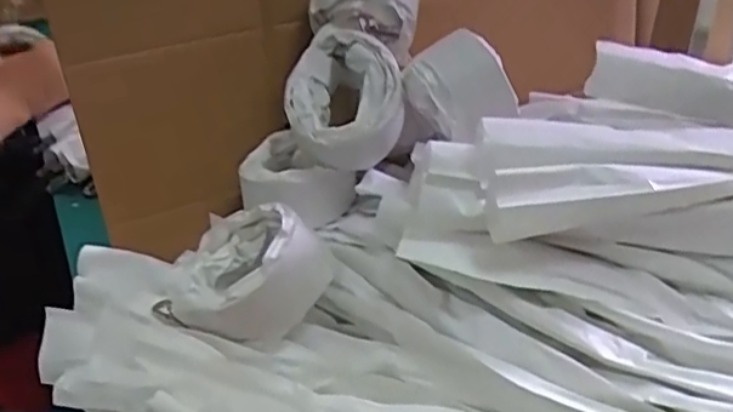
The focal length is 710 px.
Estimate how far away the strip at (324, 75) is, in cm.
54.7
